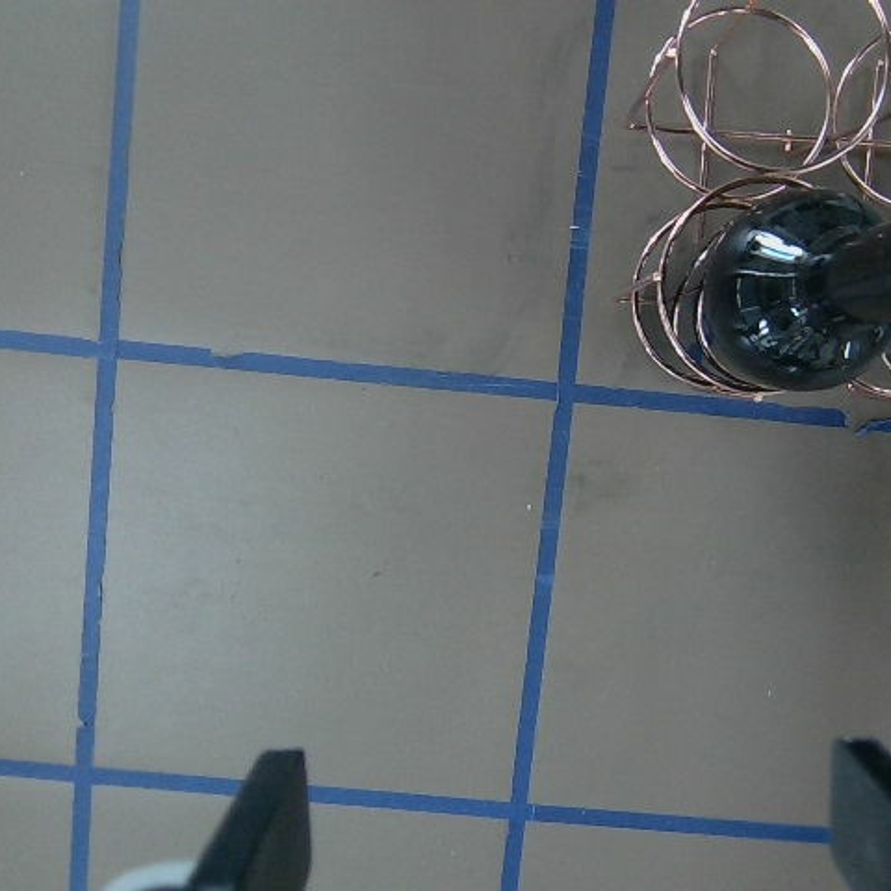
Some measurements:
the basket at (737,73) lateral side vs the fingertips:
right
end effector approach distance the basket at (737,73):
307 mm
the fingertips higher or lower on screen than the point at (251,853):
higher
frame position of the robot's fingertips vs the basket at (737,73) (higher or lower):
lower
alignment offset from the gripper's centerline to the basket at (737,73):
right 111 mm, up 225 mm
